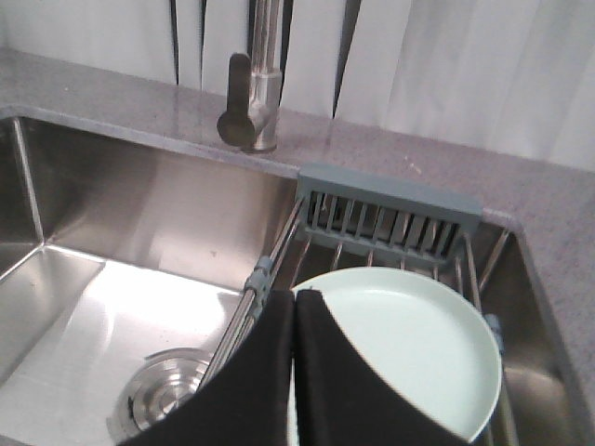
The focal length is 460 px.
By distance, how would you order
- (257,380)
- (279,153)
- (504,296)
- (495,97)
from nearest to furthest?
(257,380)
(504,296)
(279,153)
(495,97)

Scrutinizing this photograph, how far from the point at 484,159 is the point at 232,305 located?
37.1cm

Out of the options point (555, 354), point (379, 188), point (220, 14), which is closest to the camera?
point (555, 354)

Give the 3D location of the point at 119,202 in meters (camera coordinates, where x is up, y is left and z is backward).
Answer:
(0.012, 0.225, -0.586)

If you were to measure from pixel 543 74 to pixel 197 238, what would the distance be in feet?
1.53

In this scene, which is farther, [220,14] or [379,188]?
[220,14]

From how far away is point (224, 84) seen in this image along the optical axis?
0.67 meters

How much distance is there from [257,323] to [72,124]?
541mm

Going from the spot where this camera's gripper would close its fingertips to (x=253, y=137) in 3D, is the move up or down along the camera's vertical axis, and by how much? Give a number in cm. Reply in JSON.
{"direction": "up", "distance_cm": 10.6}

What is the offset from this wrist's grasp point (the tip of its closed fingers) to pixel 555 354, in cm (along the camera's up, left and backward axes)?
(-7.0, -18.1, -20.7)

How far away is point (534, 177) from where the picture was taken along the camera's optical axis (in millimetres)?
557

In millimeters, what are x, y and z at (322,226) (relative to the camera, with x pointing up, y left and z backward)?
(-17, -28, -525)

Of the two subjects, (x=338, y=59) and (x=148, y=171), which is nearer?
(x=148, y=171)

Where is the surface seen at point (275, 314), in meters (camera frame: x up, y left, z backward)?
(-0.022, 0.005, -0.101)

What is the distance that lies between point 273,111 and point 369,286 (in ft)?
0.74

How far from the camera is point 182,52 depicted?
0.66 m

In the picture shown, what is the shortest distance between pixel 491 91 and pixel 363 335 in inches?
14.66

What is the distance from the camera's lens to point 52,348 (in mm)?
525

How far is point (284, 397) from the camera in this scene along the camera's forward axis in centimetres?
7.1

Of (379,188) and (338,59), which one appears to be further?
(338,59)

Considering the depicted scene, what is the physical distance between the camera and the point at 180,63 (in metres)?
0.67

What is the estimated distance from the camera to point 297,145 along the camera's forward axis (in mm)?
559

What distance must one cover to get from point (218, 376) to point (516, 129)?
608 millimetres

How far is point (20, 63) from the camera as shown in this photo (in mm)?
703

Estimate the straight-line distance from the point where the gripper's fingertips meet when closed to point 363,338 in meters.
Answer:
0.27

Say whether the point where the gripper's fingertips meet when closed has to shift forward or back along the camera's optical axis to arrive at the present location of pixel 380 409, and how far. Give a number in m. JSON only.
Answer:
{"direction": "back", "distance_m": 0.053}

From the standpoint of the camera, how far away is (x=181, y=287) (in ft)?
2.02
